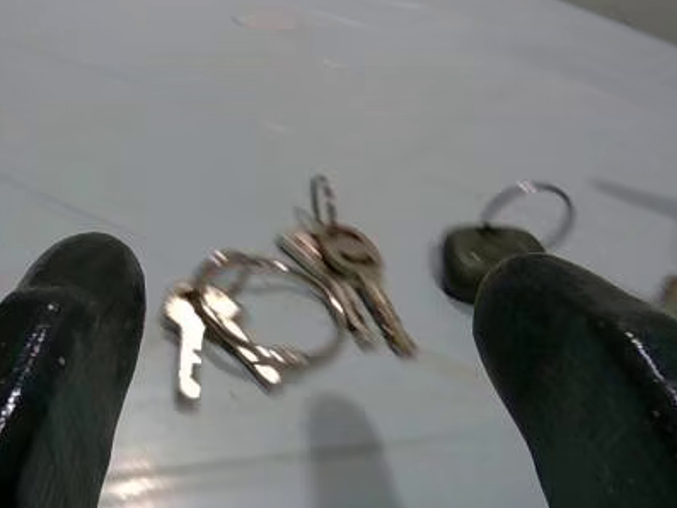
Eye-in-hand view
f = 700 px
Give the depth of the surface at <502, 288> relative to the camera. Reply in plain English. That's 0.101 m.
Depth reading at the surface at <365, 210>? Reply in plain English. About 0.262 m.
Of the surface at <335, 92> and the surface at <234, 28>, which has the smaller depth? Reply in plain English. The surface at <335, 92> is nearer.
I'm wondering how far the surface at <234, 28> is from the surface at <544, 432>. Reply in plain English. Somewhere around 0.413 m.
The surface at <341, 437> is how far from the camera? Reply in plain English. 0.169 m.
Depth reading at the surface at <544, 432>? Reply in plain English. Roughly 0.091 m from the viewpoint.
